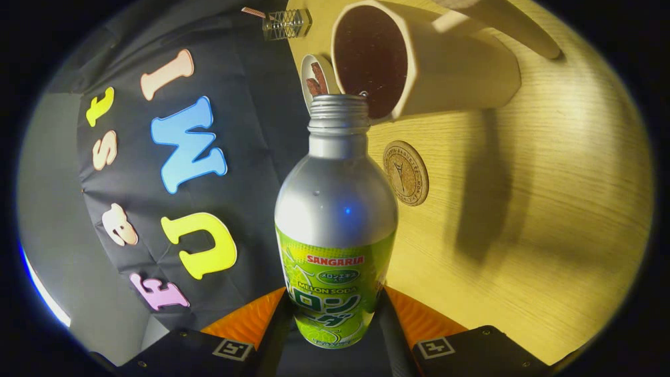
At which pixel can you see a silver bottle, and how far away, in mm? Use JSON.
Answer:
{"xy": [336, 209], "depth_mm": 84}

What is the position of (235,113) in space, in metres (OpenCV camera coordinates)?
(-0.357, -0.319, 0.693)

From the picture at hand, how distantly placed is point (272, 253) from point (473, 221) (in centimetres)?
75.4

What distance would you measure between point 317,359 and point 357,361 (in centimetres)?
17.0

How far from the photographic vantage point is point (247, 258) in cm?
77.0

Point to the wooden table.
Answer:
(543,223)

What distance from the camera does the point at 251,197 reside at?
0.748 m

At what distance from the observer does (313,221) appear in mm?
84

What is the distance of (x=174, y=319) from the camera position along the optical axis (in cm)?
74.0

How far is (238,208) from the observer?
74.4 cm

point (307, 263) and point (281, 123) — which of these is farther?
point (281, 123)

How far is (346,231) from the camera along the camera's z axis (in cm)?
8.4

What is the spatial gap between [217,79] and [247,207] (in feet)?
1.917

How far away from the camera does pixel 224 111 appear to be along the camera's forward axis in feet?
2.241

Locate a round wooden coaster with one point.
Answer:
[407,173]

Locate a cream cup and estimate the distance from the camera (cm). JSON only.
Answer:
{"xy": [429, 62], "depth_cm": 6.1}

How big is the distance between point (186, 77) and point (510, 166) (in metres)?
1.004

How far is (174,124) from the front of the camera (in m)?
0.652

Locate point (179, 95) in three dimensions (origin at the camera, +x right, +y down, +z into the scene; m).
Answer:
(-0.611, -0.441, 0.623)

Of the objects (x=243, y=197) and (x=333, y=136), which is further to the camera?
(x=243, y=197)
